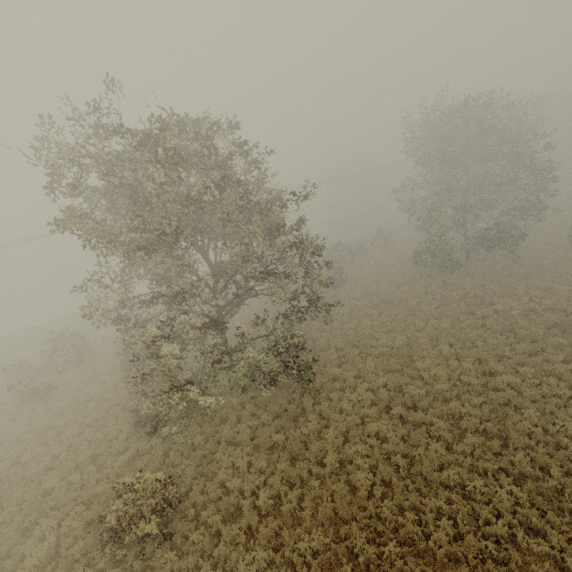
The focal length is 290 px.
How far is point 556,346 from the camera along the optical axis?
14000mm

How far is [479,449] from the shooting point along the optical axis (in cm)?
1030

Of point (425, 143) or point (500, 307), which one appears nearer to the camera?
point (500, 307)

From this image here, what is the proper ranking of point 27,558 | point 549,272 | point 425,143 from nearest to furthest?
point 27,558 < point 549,272 < point 425,143

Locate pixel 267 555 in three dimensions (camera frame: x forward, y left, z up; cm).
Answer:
(839, 54, -791)

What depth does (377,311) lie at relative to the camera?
859 inches

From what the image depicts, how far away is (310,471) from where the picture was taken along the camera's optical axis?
1086 cm

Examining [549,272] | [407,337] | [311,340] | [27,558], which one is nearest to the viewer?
[27,558]

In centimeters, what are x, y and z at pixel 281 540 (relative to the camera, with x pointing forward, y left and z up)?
(857, 15, -762)

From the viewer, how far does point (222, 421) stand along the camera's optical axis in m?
14.5

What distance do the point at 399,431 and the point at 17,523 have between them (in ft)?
49.2

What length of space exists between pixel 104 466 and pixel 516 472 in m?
16.5

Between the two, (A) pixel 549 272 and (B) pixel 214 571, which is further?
(A) pixel 549 272

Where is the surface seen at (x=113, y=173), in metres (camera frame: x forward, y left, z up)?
(9.23, 5.55, 3.62)

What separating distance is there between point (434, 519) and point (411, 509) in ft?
2.16

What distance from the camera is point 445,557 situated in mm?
7570

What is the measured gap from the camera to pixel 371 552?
25.8ft

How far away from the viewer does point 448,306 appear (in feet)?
67.6

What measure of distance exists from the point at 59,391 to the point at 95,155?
18626 mm

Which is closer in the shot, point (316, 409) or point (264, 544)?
point (264, 544)
